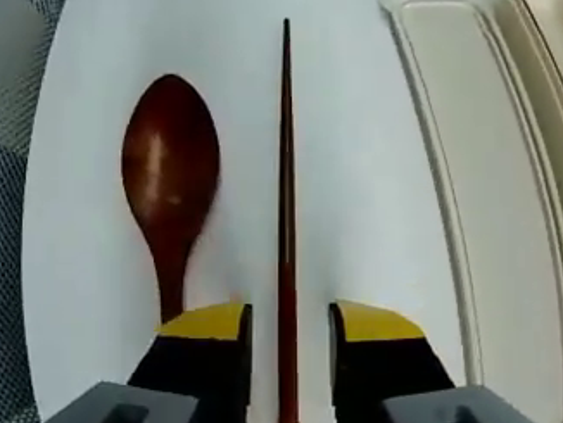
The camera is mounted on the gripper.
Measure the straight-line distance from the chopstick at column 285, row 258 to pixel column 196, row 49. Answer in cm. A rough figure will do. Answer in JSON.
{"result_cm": 10}

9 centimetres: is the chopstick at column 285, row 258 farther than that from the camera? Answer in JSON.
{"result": true}

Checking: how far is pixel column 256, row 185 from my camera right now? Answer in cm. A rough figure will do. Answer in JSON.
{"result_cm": 14}

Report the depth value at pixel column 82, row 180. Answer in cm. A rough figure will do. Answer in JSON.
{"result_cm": 14}

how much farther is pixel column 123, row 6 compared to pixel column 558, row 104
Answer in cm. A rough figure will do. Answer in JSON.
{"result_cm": 3}

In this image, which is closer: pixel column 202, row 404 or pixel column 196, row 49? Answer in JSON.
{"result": "pixel column 202, row 404"}

